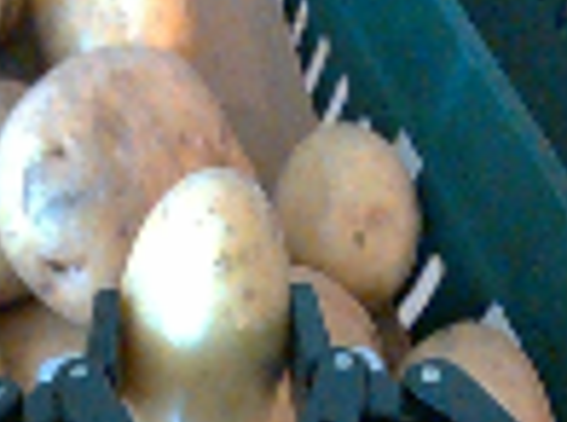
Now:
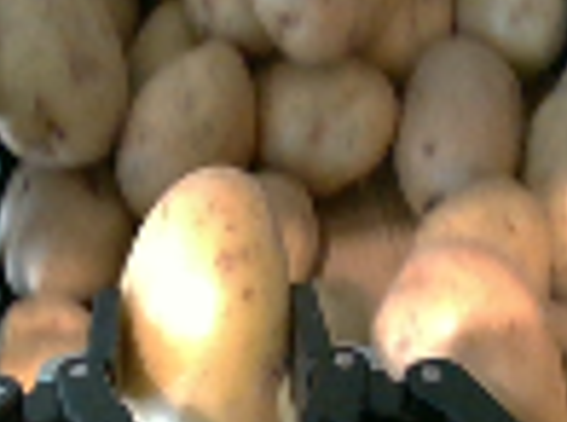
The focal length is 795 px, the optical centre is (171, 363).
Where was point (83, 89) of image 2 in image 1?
out of view
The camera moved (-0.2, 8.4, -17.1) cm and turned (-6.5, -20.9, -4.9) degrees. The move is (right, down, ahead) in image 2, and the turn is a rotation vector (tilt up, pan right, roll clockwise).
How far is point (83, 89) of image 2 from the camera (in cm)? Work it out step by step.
Match in image 1: out of view, so can't triangulate
Depth ≈ 40.7 cm
